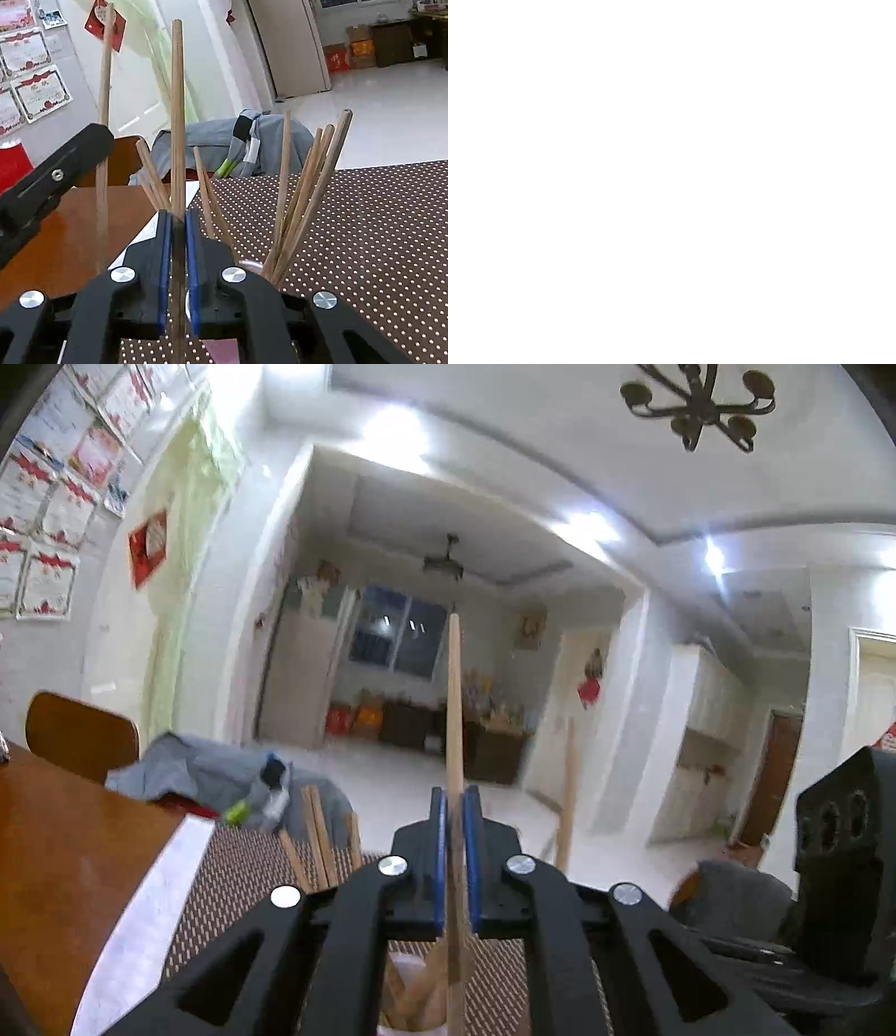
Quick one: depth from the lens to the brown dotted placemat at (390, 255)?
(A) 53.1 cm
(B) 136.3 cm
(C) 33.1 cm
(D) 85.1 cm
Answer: (C)
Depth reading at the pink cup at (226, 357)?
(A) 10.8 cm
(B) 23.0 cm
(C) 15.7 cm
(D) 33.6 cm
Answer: (B)
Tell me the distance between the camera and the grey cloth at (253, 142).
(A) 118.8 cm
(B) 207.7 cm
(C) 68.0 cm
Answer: (C)
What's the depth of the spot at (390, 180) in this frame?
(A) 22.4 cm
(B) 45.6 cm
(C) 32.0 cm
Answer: (B)
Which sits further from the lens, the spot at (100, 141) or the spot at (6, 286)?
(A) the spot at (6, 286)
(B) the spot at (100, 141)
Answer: (A)
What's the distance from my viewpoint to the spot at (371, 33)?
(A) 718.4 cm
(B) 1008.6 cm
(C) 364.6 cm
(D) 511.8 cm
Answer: (C)
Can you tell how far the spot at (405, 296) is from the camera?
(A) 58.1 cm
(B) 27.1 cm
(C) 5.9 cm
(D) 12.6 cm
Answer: (B)
